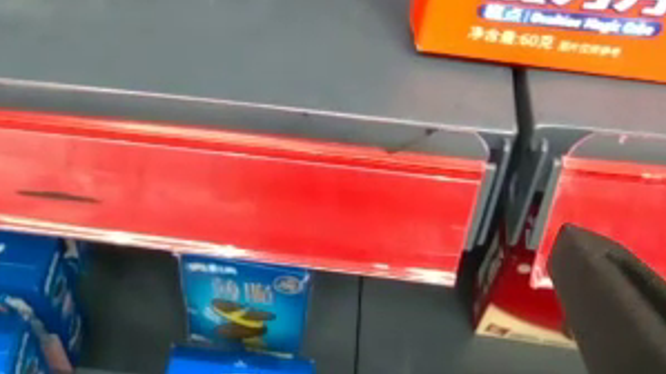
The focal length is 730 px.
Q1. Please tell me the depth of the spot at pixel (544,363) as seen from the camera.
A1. 0.62 m

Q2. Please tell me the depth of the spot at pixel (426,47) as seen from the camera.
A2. 0.23 m

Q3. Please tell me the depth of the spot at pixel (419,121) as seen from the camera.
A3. 0.21 m

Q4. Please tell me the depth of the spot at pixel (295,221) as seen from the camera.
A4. 0.22 m

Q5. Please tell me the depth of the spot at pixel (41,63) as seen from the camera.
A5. 0.22 m

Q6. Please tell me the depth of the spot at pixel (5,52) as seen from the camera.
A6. 0.22 m

